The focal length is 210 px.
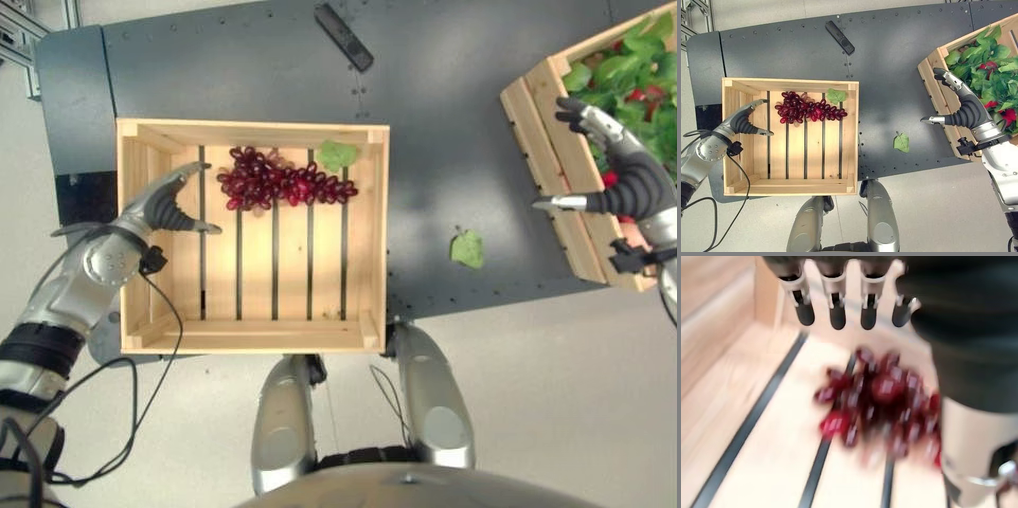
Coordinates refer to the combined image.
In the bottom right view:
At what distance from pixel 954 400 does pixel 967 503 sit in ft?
0.185

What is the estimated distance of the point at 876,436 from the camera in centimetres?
21.3

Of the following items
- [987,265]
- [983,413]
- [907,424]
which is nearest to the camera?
[987,265]

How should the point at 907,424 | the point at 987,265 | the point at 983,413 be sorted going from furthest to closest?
the point at 907,424
the point at 983,413
the point at 987,265

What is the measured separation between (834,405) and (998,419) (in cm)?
17.6

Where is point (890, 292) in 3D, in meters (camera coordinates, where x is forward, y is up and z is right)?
(0.227, 0.096, 0.044)

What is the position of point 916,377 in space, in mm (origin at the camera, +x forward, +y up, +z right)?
(232, 4, 74)

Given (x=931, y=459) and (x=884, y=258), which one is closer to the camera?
(x=884, y=258)

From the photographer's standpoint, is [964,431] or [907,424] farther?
[907,424]

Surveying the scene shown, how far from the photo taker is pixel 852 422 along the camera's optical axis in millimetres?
213

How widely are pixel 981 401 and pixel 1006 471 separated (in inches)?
1.49

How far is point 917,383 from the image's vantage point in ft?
0.743

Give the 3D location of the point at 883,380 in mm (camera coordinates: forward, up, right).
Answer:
(215, 1, 35)

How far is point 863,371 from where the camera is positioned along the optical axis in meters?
0.241

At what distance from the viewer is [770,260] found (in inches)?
3.11

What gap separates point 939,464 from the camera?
228 millimetres

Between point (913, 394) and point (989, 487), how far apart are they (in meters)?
0.140

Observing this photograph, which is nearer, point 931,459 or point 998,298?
point 998,298

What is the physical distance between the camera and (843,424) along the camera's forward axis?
212mm

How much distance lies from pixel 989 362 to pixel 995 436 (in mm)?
29

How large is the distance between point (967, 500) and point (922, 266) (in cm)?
9.4

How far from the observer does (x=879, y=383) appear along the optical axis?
0.214m

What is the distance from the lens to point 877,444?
0.697 feet
